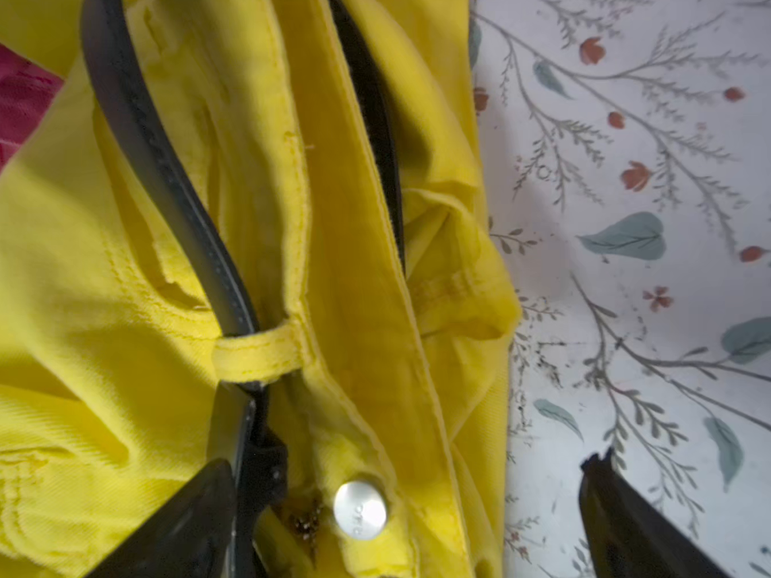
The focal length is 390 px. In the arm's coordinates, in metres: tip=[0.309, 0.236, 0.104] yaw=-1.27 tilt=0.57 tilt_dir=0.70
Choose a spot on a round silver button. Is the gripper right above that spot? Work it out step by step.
Round silver button: at (360, 509)
Where the gripper would land: (446, 413)
Error right in the picture: about -0.018 m
Error up in the picture: about -0.014 m
Picture right, in the arm's axes = (cos(yaw), sin(yaw)) = (cos(-1.27), sin(-1.27)) = (0.296, -0.955)
Picture up, in the arm's axes = (-sin(yaw), cos(yaw)) = (0.955, 0.296)
Move = error right * picture right + error up * picture up = -0.018 * (0.296, -0.955) + (-0.014) * (0.955, 0.296) = (-0.019, 0.013) m
New position = tip + move = (0.309, 0.236) + (-0.019, 0.013) = (0.290, 0.249) m
Length of the move = sqrt((-0.019)^2 + 0.013^2) = 0.023 m
Lined up (within 0.02 m)? 0.023 >= 0.02, so no
